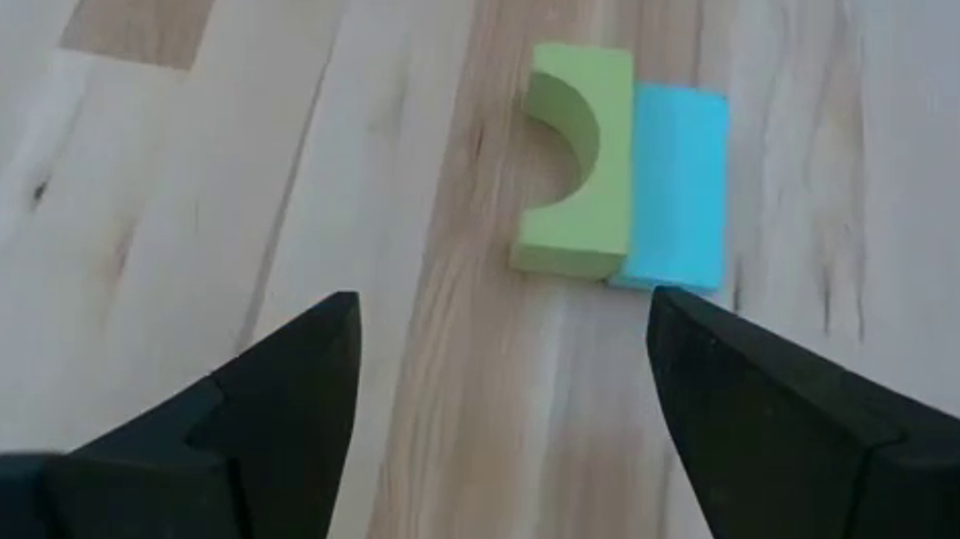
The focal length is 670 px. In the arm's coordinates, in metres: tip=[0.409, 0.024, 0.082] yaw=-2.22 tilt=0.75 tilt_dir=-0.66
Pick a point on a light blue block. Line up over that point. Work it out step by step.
Light blue block: pixel (677, 186)
Going straight down, the gripper lands at: (476, 387)
Error right in the picture ≈ 0.057 m
Error up in the picture ≈ 0.054 m
Picture right, in the arm's axes = (cos(yaw), sin(yaw)) = (cos(-2.22), sin(-2.22)) = (-0.605, -0.797)
Picture up, in the arm's axes = (-sin(yaw), cos(yaw)) = (0.797, -0.605)
Move = error right * picture right + error up * picture up = 0.057 * (-0.605, -0.797) + 0.054 * (0.797, -0.605) = (0.009, -0.078) m
New position = tip + move = (0.409, 0.024) + (0.009, -0.078) = (0.418, -0.054) m
Length of the move = sqrt(0.009^2 + (-0.078)^2) = 0.079 m
Already lined up (within 0.02 m)? 0.079 >= 0.02, so no
